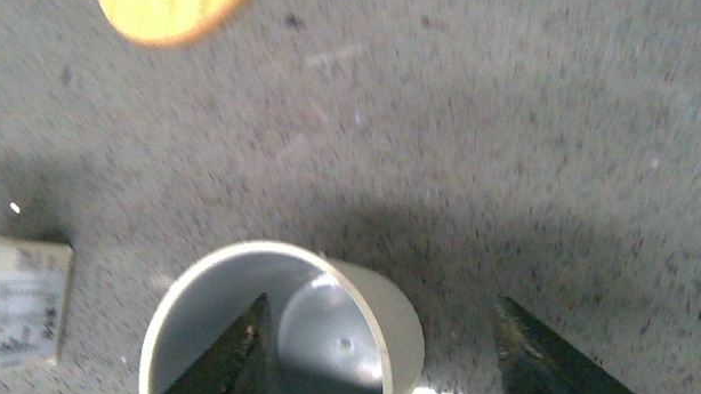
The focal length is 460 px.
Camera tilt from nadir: 20 deg
